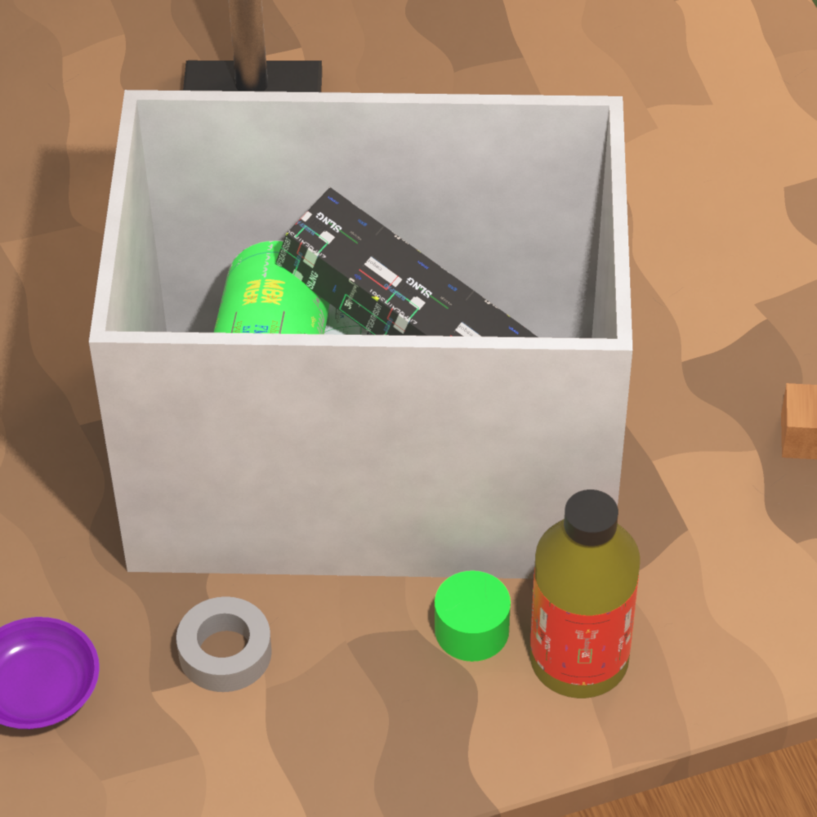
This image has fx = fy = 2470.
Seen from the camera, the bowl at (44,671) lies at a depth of 1.5 m.
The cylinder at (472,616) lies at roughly 1.5 m from the camera.
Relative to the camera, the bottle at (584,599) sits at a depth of 1.4 m.
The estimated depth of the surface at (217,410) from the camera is 1.4 m.
